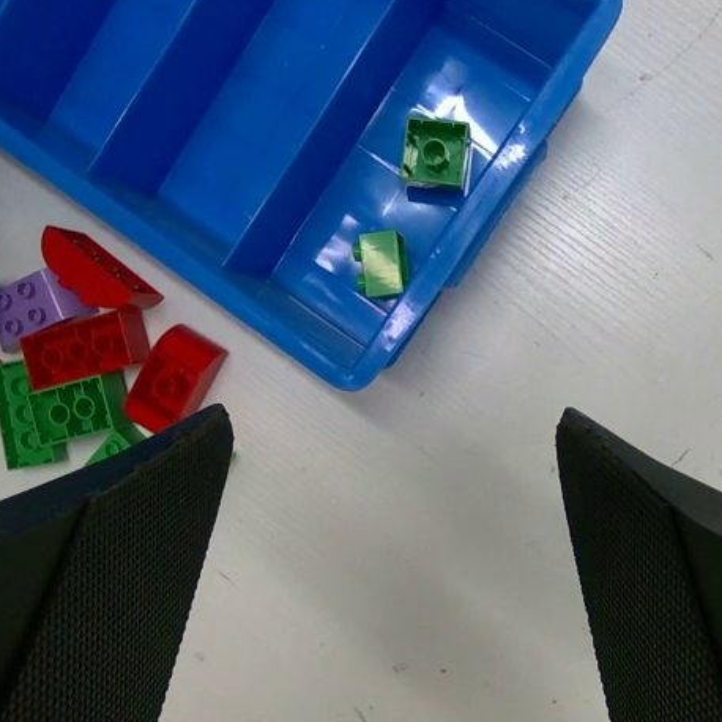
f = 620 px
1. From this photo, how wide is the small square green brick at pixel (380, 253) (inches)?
The small square green brick at pixel (380, 253): about 0.8 in.
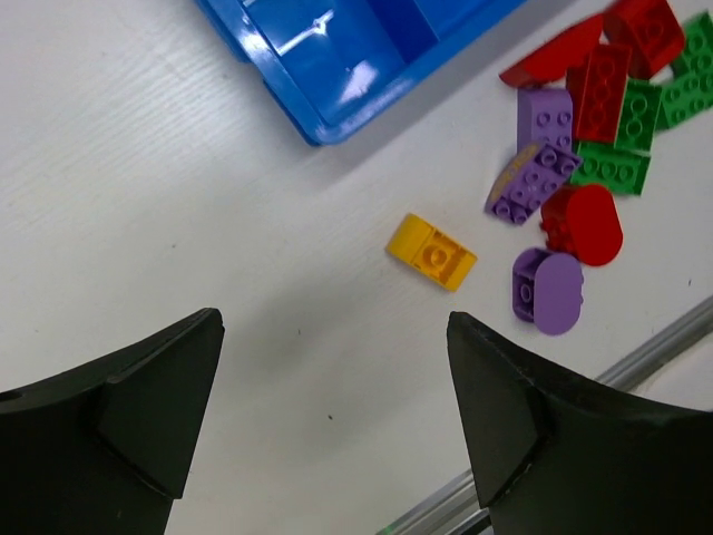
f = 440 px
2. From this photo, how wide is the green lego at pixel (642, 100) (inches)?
The green lego at pixel (642, 100): about 1.0 in.
